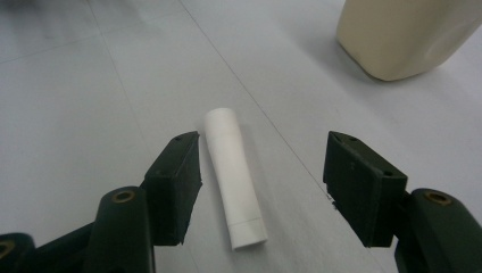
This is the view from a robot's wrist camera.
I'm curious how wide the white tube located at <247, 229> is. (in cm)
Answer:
1.9 cm.
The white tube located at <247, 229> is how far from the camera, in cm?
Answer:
13.1 cm.
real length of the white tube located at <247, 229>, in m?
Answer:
0.086 m.
